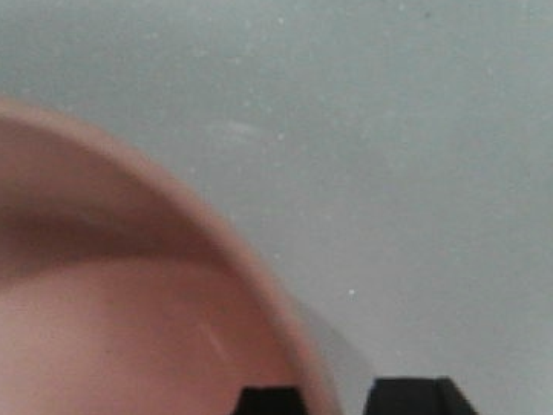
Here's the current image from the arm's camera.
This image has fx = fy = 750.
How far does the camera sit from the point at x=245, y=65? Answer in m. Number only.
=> 0.165
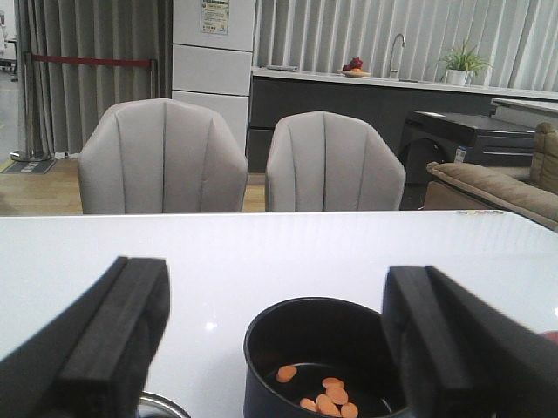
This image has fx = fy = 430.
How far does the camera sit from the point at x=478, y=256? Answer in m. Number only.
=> 0.842
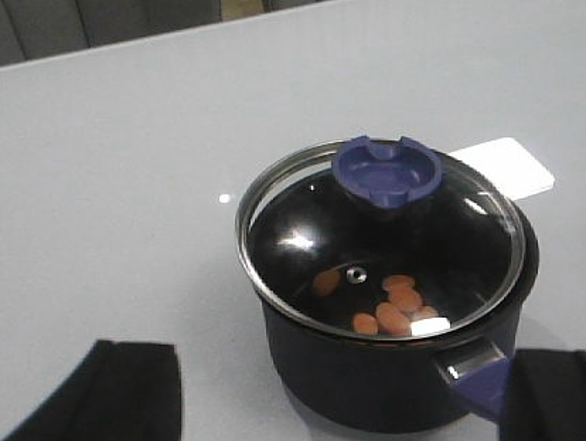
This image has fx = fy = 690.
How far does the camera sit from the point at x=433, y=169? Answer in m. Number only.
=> 0.376
